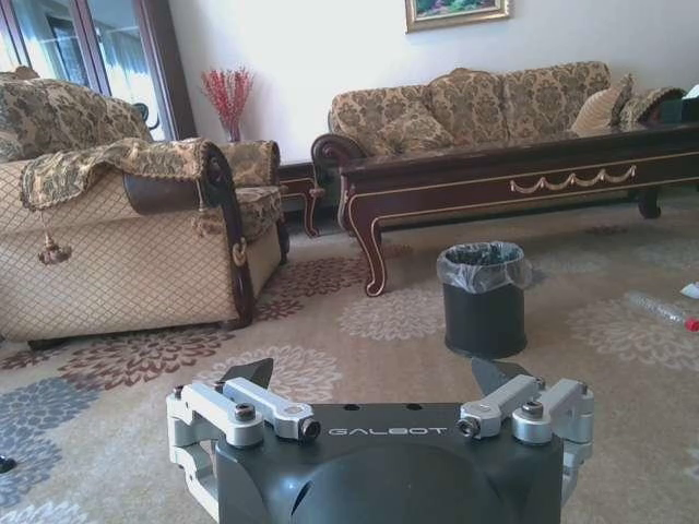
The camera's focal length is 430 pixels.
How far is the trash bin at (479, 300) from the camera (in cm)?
109.9
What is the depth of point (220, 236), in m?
1.474
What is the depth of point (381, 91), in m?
3.199
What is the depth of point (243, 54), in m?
3.402
